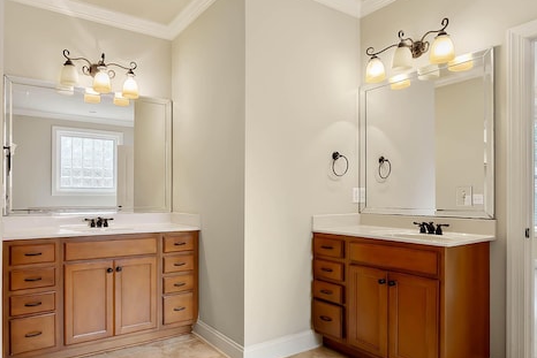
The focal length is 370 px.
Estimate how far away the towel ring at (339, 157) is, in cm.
293.6
